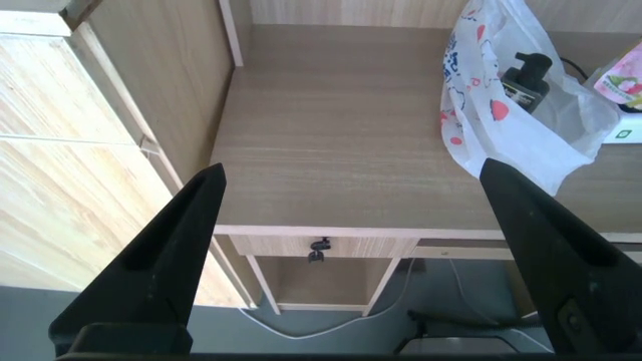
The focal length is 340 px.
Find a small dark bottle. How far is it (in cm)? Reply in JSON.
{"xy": [527, 88], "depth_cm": 43.9}
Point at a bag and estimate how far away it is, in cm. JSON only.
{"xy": [547, 141], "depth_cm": 39.0}
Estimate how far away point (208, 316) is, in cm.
100.5
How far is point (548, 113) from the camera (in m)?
0.529
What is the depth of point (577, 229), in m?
0.089
